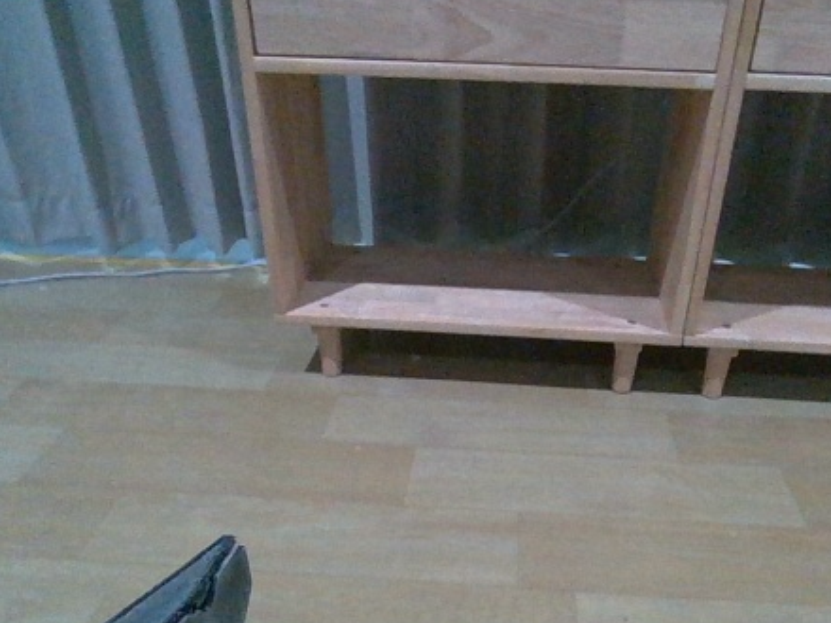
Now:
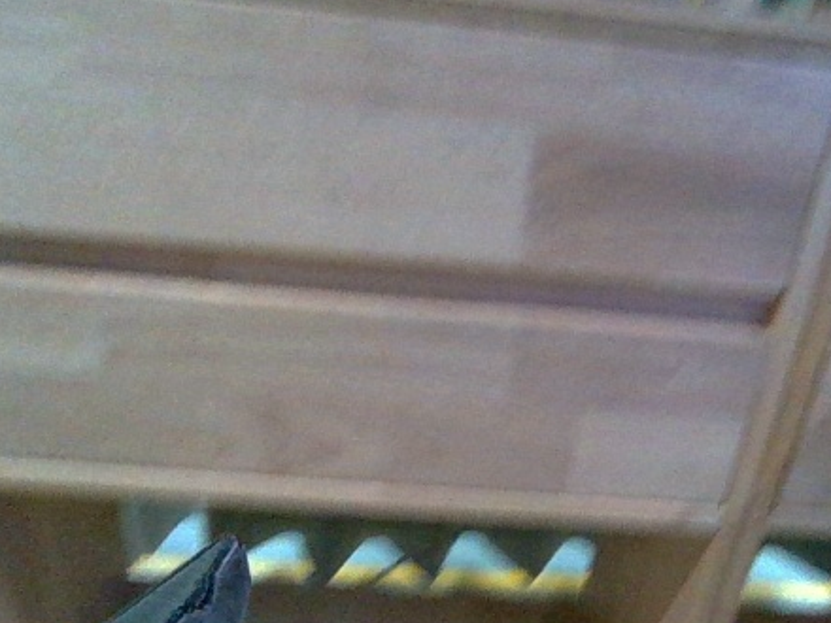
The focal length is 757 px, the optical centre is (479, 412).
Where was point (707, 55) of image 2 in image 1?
out of view
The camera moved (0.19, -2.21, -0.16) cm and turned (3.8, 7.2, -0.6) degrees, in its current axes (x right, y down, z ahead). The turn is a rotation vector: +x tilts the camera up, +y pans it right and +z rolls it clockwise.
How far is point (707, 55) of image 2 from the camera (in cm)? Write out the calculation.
Match in image 1: out of view, so can't triangulate
Depth ≈ 38.6 cm
